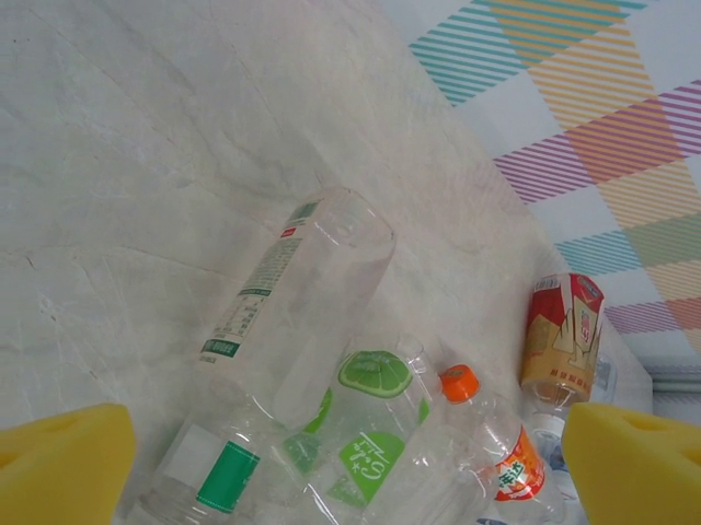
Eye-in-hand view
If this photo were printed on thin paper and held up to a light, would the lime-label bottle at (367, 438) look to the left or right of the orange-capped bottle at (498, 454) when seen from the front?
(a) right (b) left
b
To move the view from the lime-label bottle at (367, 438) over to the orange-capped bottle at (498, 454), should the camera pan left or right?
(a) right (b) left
a
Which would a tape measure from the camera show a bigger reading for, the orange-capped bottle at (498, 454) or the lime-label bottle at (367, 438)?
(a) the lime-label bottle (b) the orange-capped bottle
b
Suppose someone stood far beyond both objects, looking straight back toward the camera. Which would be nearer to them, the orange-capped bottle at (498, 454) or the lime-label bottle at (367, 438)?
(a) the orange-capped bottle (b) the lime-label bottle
a
